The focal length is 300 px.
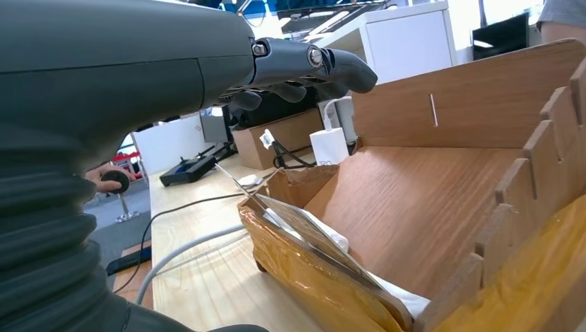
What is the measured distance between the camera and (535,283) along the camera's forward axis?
13.8cm

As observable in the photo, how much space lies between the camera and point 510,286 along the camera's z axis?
0.423 feet
